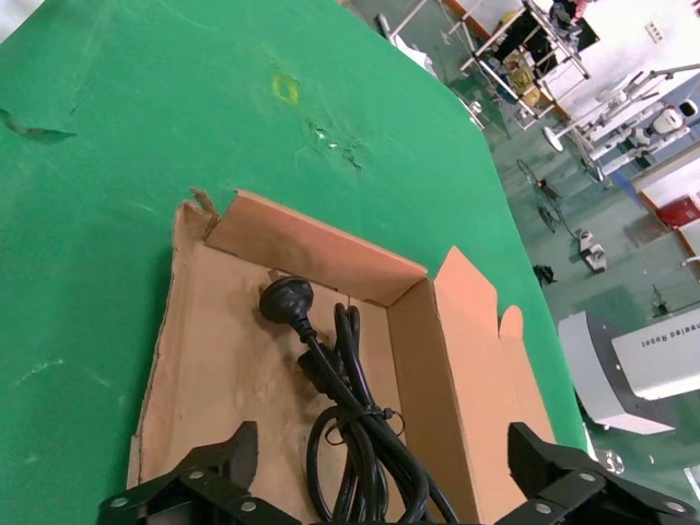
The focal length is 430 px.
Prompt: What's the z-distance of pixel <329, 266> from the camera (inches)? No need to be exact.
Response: approx. 13 inches

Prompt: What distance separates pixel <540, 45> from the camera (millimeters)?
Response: approx. 4127 millimeters

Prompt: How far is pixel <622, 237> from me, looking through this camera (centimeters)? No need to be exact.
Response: approx. 472 centimeters

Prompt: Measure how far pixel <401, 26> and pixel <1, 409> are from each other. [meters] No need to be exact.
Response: approx. 3.76 meters

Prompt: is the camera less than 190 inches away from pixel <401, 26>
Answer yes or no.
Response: yes

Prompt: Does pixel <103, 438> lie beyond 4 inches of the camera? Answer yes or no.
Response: yes

